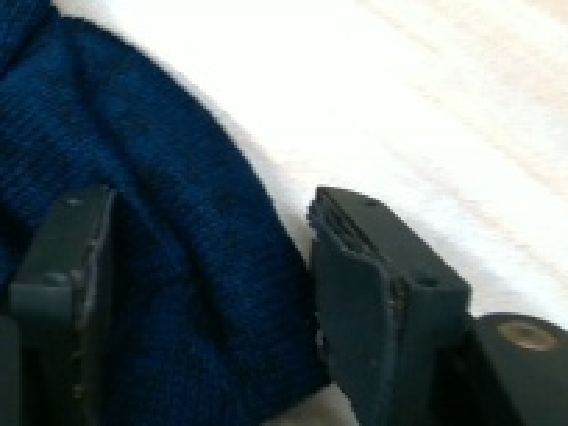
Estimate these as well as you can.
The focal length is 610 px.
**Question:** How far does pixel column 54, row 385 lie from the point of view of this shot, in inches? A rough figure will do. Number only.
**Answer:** 3

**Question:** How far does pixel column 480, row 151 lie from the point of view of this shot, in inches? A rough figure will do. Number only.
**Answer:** 5

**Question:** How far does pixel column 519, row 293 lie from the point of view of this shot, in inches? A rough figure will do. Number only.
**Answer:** 5

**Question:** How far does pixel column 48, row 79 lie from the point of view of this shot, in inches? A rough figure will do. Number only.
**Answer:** 4

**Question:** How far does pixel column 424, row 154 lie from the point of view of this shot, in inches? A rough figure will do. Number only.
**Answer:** 5

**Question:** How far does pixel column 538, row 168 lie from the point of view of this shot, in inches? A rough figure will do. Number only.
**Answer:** 5

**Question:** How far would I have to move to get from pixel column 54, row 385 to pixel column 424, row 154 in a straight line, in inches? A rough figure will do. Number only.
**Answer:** 3

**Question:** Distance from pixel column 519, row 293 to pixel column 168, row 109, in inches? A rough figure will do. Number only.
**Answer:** 3

